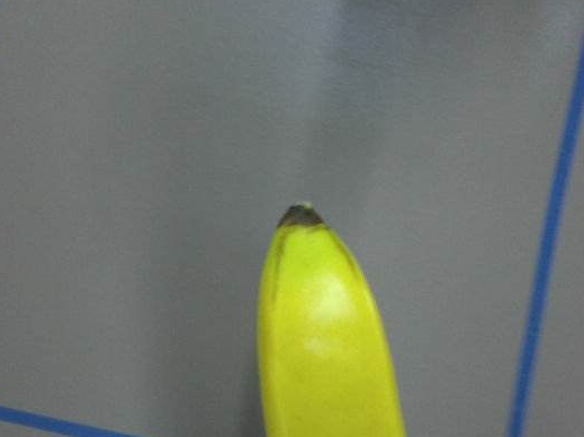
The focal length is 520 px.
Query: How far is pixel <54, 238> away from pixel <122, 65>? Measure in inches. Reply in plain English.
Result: distance from pixel <54, 238> to pixel <122, 65> is roughly 5 in
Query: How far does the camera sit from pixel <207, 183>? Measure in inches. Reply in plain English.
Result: Pixel <207, 183> appears at a camera distance of 14 in.
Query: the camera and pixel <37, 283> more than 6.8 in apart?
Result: Yep
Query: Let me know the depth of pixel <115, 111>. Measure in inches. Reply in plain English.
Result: From the viewpoint of this photo, pixel <115, 111> is 14 in away.
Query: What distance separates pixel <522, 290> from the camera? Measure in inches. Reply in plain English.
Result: From where the picture was taken, pixel <522, 290> is about 14 in away.
